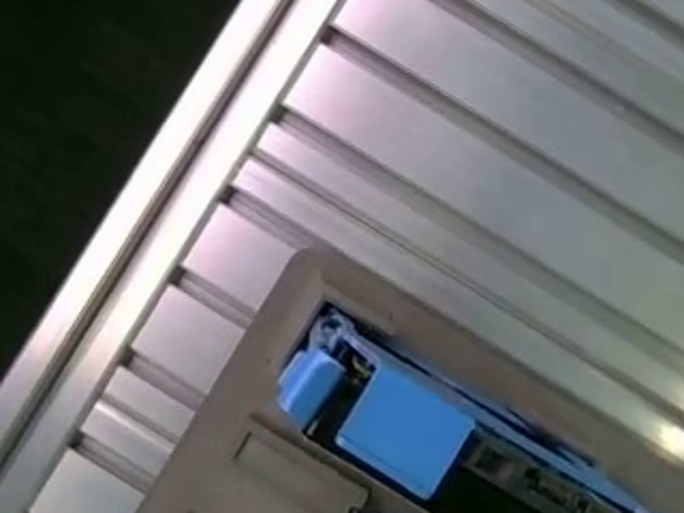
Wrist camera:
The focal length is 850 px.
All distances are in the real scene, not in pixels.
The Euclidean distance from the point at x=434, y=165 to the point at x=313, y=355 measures 6.9 inches.
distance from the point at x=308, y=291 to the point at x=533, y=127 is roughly 4.6 inches
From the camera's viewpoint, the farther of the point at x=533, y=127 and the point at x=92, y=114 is the point at x=92, y=114.
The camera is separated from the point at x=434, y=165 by 14.0 inches.
